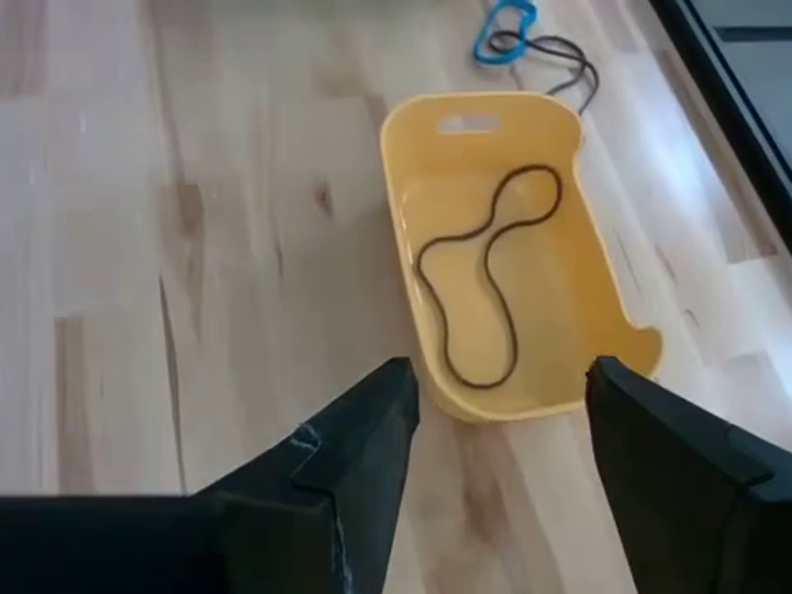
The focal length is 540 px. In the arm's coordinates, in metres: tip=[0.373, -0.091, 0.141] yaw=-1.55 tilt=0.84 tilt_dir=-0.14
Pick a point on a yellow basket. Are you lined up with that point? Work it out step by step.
Yellow basket: pixel (459, 137)
Where the gripper would land, going straight down: (426, 480)
Offset right in the picture ≈ 0.007 m
Offset up in the picture ≈ 0.163 m
Picture right, in the arm's axes = (cos(yaw), sin(yaw)) = (cos(-1.55), sin(-1.55)) = (0.021, -1.000)
Picture up, in the arm's axes = (-sin(yaw), cos(yaw)) = (1.000, 0.021)
Move = offset right * picture right + offset up * picture up = 0.007 * (0.021, -1.000) + 0.163 * (1.000, 0.021) = (0.163, -0.004) m
New position = tip + move = (0.373, -0.091) + (0.163, -0.004) = (0.536, -0.095) m
Length of the move = sqrt(0.163^2 + (-0.004)^2) = 0.163 m
Lined up (within 0.02 m)? 0.163 >= 0.02, so no
